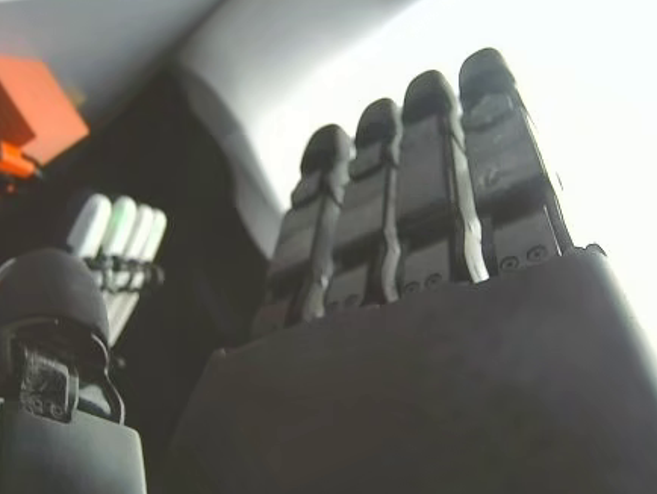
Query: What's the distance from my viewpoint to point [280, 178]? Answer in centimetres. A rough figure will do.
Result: 51
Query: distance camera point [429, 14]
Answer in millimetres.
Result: 393
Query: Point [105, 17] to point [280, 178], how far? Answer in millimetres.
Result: 225
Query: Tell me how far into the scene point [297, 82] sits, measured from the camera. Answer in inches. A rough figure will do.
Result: 18
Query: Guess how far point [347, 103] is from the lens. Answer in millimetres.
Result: 454
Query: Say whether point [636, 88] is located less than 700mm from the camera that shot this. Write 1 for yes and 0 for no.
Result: 1
